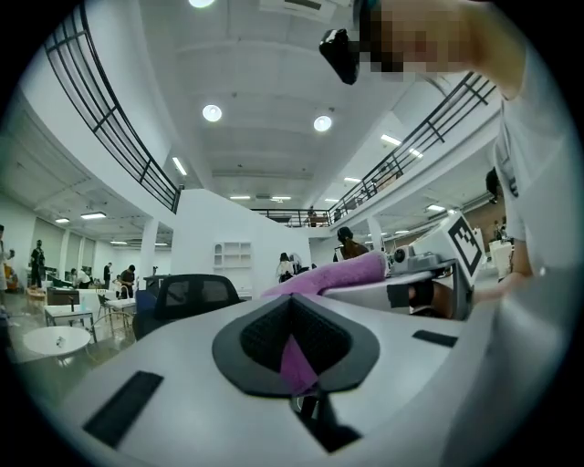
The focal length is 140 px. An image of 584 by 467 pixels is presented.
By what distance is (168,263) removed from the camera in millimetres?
4218

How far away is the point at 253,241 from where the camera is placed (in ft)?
11.293

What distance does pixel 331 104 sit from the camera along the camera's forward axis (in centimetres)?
326.8

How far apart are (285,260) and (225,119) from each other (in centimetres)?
488.8

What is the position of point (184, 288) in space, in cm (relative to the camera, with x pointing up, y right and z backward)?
(-22.4, -39.4, -42.0)

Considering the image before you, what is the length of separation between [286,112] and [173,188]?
13.753 ft

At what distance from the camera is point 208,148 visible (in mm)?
4614

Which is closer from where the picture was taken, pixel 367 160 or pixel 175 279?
pixel 175 279

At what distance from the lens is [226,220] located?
136.66 inches

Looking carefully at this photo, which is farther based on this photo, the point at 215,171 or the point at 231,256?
the point at 215,171

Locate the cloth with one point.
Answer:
(296, 360)

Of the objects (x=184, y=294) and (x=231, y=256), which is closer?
(x=184, y=294)

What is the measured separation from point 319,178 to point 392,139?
3705mm

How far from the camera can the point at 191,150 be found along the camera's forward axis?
373.4 cm

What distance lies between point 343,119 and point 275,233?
4402 mm

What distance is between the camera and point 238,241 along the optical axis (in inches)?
131.15

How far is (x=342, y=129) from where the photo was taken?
13.447ft

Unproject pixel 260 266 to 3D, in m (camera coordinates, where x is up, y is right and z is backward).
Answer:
(-0.924, -0.713, -3.270)
